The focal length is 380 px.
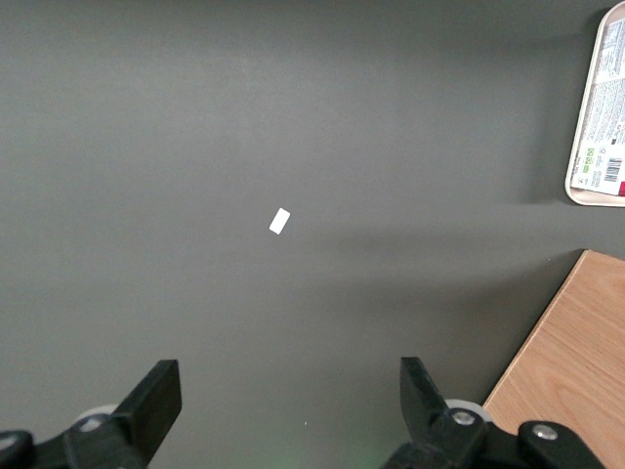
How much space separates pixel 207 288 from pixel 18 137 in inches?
13.26

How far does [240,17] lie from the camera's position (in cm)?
48.8

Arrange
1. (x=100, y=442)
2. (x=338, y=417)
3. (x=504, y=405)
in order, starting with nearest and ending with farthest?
1. (x=100, y=442)
2. (x=504, y=405)
3. (x=338, y=417)

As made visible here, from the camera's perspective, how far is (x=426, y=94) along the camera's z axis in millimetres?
514

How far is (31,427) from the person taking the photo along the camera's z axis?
0.66m

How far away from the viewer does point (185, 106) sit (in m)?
0.52

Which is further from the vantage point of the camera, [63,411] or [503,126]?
[63,411]

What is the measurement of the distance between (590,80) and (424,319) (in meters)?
0.40

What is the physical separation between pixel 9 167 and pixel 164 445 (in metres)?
0.52

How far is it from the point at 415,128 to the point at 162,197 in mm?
375

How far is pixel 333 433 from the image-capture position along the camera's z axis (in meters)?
0.67

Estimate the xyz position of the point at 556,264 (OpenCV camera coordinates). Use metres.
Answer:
(0.371, 0.038, 0.579)

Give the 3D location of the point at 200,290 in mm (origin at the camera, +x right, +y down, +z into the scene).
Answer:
(-179, 80, 592)

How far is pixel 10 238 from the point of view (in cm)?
56.4

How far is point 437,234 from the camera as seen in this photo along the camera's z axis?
56.7 centimetres

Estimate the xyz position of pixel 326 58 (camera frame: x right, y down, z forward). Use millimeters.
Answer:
(15, -241, 502)

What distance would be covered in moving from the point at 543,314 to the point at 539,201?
0.18m

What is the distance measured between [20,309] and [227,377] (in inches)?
13.43

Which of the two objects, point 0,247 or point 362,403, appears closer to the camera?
point 0,247

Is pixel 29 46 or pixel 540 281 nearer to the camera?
pixel 29 46

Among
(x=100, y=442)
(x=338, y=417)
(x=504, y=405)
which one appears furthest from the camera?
(x=338, y=417)

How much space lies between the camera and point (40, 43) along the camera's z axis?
494 millimetres

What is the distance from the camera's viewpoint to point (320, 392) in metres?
0.65
